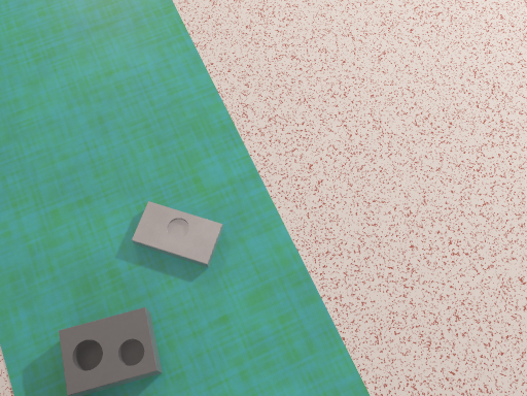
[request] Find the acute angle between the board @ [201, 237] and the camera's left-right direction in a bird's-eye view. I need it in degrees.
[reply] 18
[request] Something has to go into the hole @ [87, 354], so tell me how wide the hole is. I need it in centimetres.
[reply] 2.3
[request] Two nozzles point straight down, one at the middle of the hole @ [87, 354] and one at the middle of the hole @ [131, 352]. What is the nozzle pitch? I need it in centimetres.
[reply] 3.3
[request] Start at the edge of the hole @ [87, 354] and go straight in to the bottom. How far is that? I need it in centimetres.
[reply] 1.7
